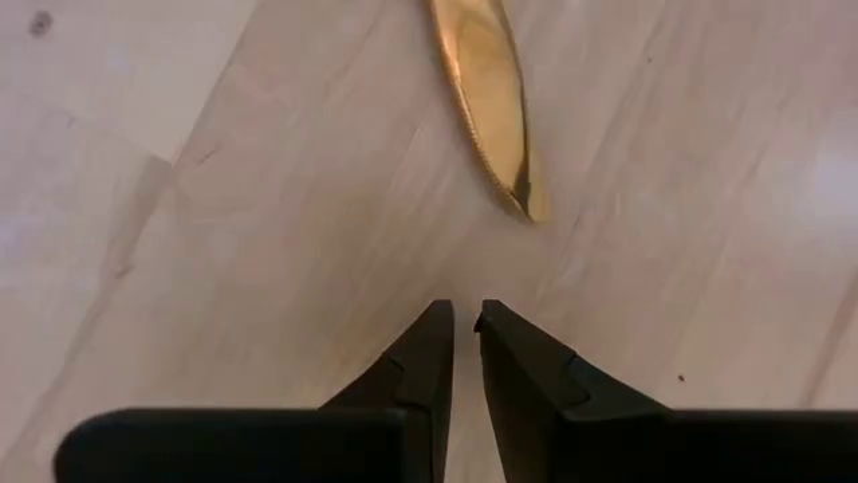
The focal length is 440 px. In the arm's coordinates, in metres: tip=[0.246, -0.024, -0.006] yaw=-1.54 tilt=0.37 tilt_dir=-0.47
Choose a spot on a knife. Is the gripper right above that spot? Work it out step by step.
Knife: pixel (472, 26)
Spot straight below the gripper: (467, 317)
Error right in the image ≈ -0.001 m
Error up in the image ≈ 0.072 m
Image right, in the arm's axes = (cos(yaw), sin(yaw)) = (cos(-1.54), sin(-1.54)) = (0.031, -1.000)
Image up, in the arm's axes = (-sin(yaw), cos(yaw)) = (1.000, 0.031)
Move = error right × image right + error up × image up = -0.001 × (0.031, -1.000) + 0.072 × (1.000, 0.031) = (0.072, 0.003) m
New position = tip + move = (0.246, -0.024) + (0.072, 0.003) = (0.318, -0.021) m
Length of the move = √(0.072² + 0.003²) = 0.072 m
Lined up (within 0.02 m)? 0.072 ≥ 0.02, so no
